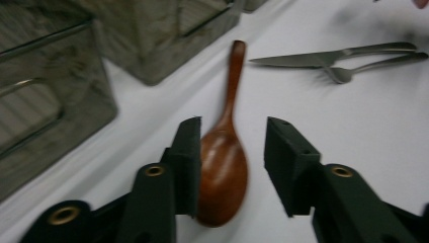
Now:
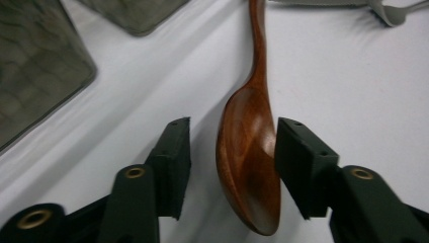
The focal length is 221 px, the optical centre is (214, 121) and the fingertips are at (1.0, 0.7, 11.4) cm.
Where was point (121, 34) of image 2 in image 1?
[138, 84]
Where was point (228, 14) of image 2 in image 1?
[217, 71]
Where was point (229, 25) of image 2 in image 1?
[217, 79]
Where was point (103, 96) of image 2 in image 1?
[122, 130]
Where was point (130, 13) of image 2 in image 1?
[144, 68]
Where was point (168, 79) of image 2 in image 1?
[171, 119]
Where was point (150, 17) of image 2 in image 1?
[159, 72]
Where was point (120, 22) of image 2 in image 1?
[137, 75]
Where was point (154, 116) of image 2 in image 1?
[160, 146]
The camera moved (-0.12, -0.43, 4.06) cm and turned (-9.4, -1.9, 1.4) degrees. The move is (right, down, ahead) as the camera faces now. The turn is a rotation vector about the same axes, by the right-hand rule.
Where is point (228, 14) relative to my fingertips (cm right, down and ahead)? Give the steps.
Same point in image 1: (217, 71)
Lens distortion: small
With the camera's turn undone = (217, 71) rotated by (9.4, 1.9, -1.4) degrees = (223, 31)
Parallax in y = 31 − 14 = 17 px
Pixels from centre = 31 − 121 = -90 px
Depth = (focal length × move down − pixels from centre × move ahead) ÷ parallax = (221 × (-0.43) − (-90) × 4.06) ÷ 17 = (-95.03 − (-365.4)) ÷ 17 = 270.37 ÷ 17 = 15.9 cm
Right of the camera = (x − centre x) × depth ÷ focal length = (228 − 214) × 15.9 ÷ 221 = 1.0 cm
Down from the camera = (y − centre y) × depth ÷ focal length = (14 − 121) × 15.9 ÷ 221 = -7.7 cm
From the fingertips = (right, down, depth) − fingertips = (1.0, -7.7, 15.9) − (1.0, 0.7, 11.4) = (0.0, -8.4, 4.5) cm
Is that point where the fingertips would close? no
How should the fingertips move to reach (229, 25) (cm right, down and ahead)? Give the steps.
Same point in image 1: (217, 79)
Lens distortion: small
With the camera's turn undone = (217, 79) rotated by (9.4, 1.9, -1.4) degrees = (223, 40)
Parallax in y = 40 − 25 = 15 px
Pixels from centre = 40 − 121 = -81 px
Depth = (focal length × move down − pixels from centre × move ahead) ÷ parallax = (221 × (-0.43) − (-81) × 4.06) ÷ 15 = (-95.03 − (-328.86)) ÷ 15 = 233.83 ÷ 15 = 15.6 cm
Right of the camera = (x − centre x) × depth ÷ focal length = (229 − 214) × 15.6 ÷ 221 = 1.1 cm
Down from the camera = (y − centre y) × depth ÷ focal length = (25 − 121) × 15.6 ÷ 221 = -6.8 cm
From the fingertips = (right, down, depth) − fingertips = (1.1, -6.8, 15.6) − (1.0, 0.7, 11.4) = (0.1, -7.5, 4.2) cm
Is that point where the fingertips would close? no
